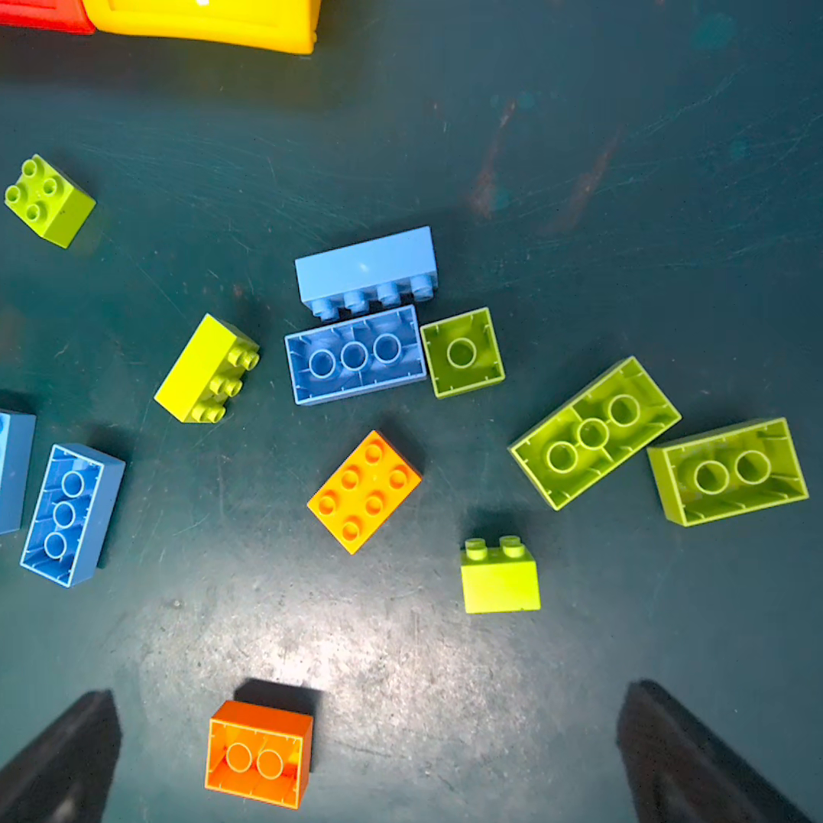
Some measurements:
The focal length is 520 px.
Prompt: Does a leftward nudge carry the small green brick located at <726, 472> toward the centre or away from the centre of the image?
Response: toward the centre

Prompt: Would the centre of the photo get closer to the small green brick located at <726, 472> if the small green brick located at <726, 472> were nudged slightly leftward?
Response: yes

